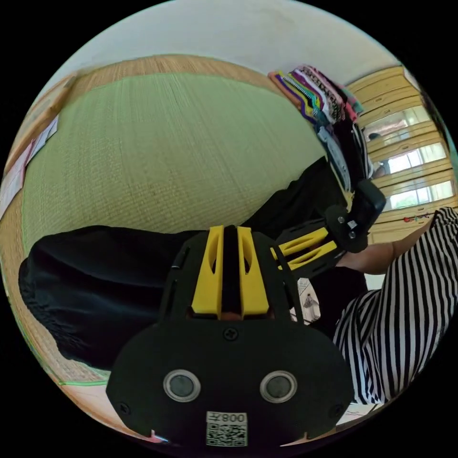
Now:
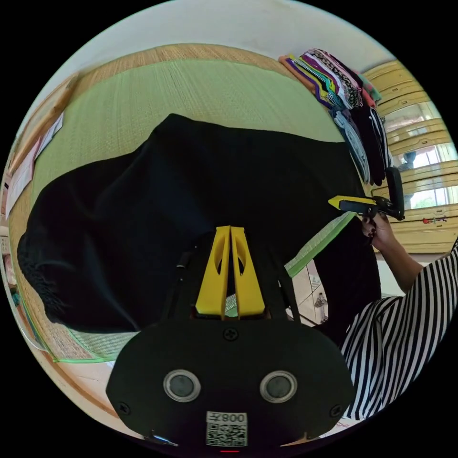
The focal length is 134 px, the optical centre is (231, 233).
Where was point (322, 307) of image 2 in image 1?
[311, 307]
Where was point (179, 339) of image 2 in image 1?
on the gripper
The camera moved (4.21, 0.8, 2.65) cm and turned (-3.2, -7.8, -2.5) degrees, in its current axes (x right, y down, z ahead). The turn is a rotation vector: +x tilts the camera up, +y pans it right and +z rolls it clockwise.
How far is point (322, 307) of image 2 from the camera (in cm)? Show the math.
Same point in image 1: (311, 307)
Lens distortion: too large to triangulate
Depth by eye ≈ 126.2 cm
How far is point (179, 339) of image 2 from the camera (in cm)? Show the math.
Same point in image 1: it moves with the camera, so can't triangulate
Depth by eye ≈ 4.4 cm
